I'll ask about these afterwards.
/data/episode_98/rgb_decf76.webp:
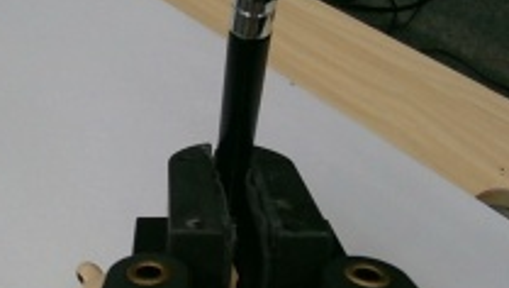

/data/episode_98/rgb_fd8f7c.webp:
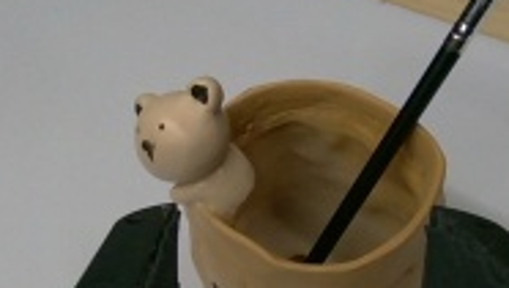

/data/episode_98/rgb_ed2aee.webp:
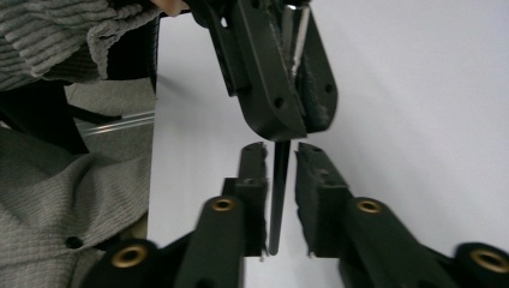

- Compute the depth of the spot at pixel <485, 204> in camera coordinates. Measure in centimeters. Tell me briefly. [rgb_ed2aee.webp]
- Roughly 18.4 cm from the viewpoint.
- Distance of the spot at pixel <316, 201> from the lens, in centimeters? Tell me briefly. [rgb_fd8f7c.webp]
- 21.9 cm from the camera.
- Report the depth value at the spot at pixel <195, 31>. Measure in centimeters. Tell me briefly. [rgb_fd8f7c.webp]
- Looks like 36.2 cm.
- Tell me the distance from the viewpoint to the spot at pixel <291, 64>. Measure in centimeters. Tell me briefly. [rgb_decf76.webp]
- Approximately 39.2 cm.
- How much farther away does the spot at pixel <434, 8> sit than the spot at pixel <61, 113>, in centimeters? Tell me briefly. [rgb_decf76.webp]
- Around 108.3 cm, I think.
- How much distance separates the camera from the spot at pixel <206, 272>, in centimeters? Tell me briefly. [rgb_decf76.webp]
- I'd say 7.9 cm.
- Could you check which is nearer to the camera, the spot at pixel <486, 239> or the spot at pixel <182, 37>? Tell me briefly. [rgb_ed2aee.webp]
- That would be the spot at pixel <486, 239>.
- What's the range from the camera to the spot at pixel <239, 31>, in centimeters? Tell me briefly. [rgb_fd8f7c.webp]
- About 35.4 cm.
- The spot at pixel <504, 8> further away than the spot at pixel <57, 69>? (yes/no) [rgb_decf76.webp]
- yes
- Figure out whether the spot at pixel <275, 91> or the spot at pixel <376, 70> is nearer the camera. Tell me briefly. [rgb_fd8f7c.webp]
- That would be the spot at pixel <275, 91>.
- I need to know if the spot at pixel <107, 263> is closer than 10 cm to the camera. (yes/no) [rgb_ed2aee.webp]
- yes
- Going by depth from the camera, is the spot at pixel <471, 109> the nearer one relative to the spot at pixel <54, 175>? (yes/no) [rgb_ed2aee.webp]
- yes
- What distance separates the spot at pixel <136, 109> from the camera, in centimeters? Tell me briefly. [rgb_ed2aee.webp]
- That's 112.8 cm.
